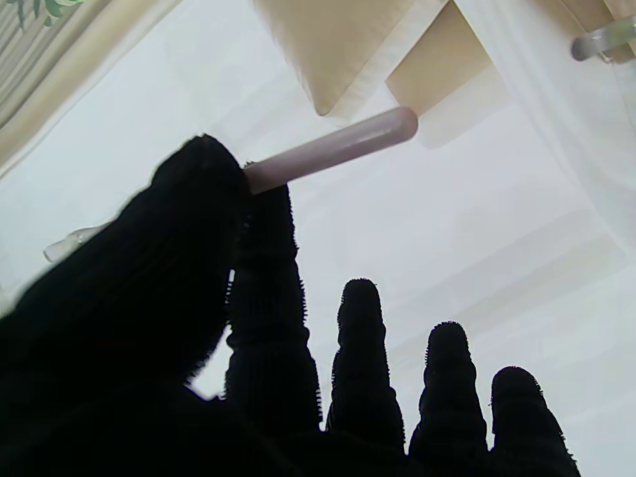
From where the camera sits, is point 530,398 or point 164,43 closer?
point 530,398

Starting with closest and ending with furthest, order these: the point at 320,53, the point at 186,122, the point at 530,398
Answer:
the point at 530,398 → the point at 320,53 → the point at 186,122

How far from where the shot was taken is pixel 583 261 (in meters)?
0.402

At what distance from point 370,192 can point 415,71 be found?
0.524ft

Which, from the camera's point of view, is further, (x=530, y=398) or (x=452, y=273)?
(x=452, y=273)

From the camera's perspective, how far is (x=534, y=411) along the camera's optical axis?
0.114 m

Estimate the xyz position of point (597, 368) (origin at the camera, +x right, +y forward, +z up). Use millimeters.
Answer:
(337, 401, -156)

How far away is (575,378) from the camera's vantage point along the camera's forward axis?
0.413 m

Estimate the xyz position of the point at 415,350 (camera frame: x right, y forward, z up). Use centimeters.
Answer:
(13.6, 48.6, -15.5)

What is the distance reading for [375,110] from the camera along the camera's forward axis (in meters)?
0.456

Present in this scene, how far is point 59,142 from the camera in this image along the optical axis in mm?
657

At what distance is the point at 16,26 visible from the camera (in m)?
0.680

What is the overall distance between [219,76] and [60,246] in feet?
1.378

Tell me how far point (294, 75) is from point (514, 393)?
461 millimetres

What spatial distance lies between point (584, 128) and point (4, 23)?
0.946m

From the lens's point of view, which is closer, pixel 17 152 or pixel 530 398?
pixel 530 398

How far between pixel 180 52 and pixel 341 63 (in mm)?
258

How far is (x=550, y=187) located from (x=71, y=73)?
74.6 centimetres

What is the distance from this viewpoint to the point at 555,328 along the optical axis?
42.0 centimetres

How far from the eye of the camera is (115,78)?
60.1 centimetres

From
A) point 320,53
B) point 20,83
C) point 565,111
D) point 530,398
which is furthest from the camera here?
point 20,83

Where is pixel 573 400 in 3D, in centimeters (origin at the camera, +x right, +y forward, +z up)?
(31.6, 41.5, -20.1)

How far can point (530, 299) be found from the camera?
0.430 meters
